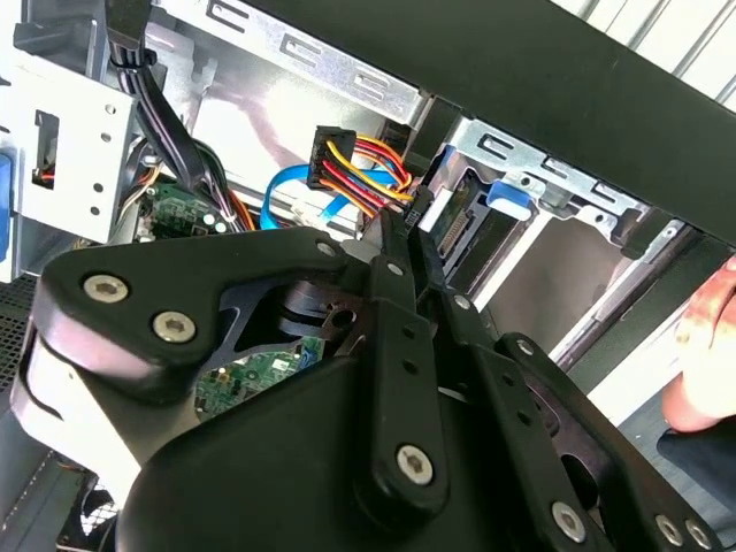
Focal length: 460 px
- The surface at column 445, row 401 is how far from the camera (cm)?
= 9.4
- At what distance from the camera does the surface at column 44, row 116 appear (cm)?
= 15.1
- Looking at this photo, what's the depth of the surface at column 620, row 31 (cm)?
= 28.9
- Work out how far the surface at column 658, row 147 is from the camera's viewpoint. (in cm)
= 14.7
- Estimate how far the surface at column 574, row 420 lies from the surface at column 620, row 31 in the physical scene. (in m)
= 0.288
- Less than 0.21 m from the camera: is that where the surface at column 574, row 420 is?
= yep
